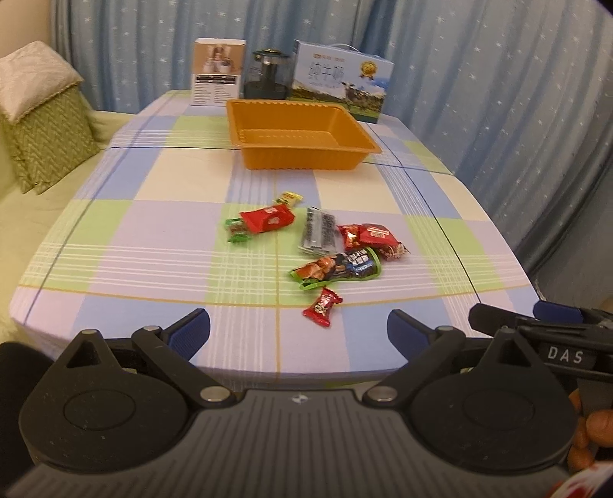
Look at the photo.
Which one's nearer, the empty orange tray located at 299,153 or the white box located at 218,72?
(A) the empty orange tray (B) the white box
A
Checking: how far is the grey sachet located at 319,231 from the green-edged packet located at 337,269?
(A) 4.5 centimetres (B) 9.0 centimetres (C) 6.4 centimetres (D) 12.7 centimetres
C
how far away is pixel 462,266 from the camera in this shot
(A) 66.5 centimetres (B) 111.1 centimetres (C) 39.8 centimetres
C
